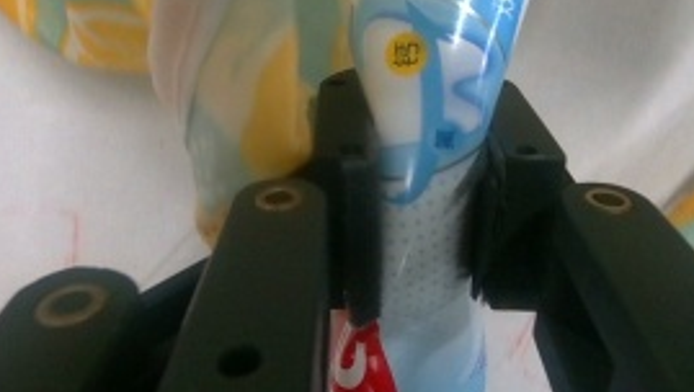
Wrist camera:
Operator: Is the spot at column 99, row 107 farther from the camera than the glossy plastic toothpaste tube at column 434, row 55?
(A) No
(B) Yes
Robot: B
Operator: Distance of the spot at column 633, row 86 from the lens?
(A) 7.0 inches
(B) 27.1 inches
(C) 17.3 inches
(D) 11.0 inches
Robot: A
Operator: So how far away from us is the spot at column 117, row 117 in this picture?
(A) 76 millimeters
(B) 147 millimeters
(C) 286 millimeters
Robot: B
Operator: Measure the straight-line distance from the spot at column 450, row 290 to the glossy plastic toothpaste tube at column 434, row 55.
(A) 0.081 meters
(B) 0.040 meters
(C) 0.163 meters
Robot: B
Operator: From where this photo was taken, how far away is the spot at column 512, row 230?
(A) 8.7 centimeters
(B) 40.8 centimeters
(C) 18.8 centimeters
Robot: A
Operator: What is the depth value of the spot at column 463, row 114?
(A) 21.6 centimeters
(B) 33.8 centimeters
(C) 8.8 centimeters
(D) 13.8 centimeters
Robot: C
